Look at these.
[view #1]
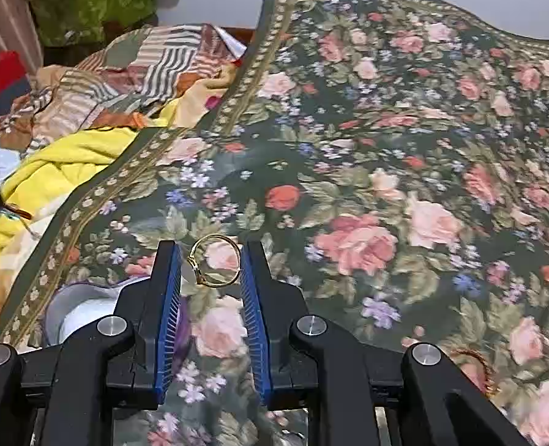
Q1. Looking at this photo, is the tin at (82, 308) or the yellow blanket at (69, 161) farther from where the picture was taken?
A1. yellow blanket

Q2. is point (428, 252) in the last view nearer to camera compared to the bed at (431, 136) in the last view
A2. yes

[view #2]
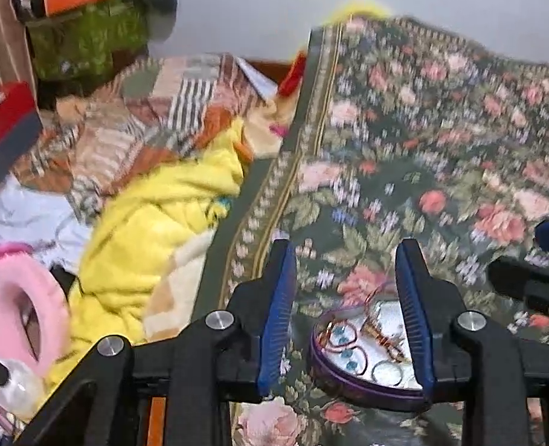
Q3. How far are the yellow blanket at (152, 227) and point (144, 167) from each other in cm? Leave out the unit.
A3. 32.8

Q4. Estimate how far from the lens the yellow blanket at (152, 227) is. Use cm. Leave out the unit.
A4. 42.6

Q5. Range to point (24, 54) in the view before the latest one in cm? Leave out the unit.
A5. 131.5

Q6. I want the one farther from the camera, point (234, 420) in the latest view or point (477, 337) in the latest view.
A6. point (234, 420) in the latest view

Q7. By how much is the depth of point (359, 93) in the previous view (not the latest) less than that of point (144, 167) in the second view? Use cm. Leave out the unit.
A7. 12.9

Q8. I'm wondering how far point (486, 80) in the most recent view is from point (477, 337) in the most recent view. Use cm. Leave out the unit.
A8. 81.8

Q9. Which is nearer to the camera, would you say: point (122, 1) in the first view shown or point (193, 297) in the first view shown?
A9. point (193, 297) in the first view shown

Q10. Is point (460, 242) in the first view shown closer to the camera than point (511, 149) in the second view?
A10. yes

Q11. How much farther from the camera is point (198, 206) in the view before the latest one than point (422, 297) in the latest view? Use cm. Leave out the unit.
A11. 25.5

